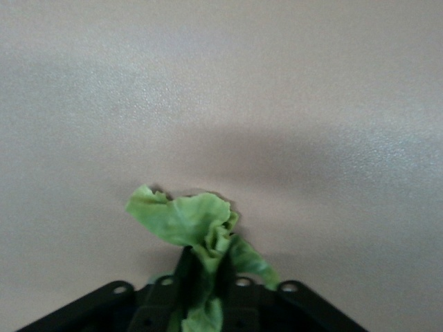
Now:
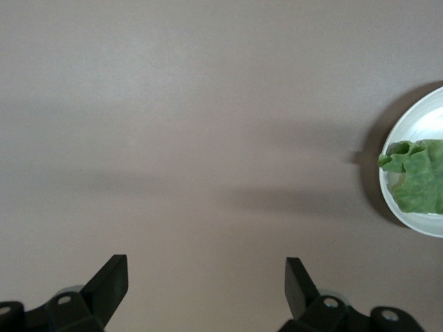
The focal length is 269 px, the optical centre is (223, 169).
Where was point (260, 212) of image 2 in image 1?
out of view
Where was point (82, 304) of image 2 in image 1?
on the gripper
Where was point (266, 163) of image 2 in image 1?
out of view
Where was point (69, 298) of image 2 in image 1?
on the gripper
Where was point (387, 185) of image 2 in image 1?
out of view
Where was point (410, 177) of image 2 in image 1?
out of view
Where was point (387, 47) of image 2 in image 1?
out of view
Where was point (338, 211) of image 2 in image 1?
out of view
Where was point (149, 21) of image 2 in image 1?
[26, 70]
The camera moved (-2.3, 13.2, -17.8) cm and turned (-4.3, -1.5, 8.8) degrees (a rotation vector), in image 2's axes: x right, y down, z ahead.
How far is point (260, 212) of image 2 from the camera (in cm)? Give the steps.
Match in image 1: out of view, so can't triangulate
Depth ≈ 37.7 cm
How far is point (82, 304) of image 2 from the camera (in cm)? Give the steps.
Match in image 1: it moves with the camera, so can't triangulate
Depth ≈ 10.6 cm
